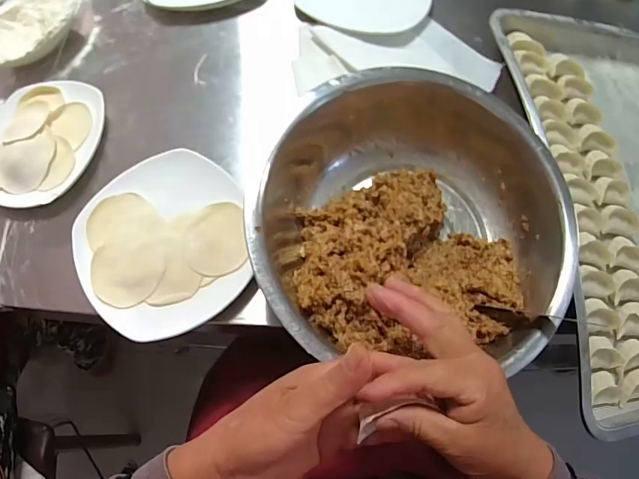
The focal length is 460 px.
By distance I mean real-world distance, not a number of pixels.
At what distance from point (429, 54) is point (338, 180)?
221mm

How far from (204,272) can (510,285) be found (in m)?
0.28

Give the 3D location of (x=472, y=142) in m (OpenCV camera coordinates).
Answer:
(0.160, -0.097, 0.445)

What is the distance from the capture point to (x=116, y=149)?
0.48 meters

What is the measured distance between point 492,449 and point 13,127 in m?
0.58

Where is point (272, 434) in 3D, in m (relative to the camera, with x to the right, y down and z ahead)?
(-0.021, 0.103, 0.228)

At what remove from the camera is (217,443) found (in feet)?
0.77

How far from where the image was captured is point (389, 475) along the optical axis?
36.8cm

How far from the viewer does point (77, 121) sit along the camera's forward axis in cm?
46.9

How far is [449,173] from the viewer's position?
45.8cm

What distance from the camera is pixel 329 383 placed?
0.23 meters

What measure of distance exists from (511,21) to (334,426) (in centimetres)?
51.2

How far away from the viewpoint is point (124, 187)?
43.5 cm

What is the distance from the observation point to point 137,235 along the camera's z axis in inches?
16.58

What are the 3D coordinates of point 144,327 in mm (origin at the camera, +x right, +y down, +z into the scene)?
(-157, 80, 388)

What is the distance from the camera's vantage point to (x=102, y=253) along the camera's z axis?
1.353 feet
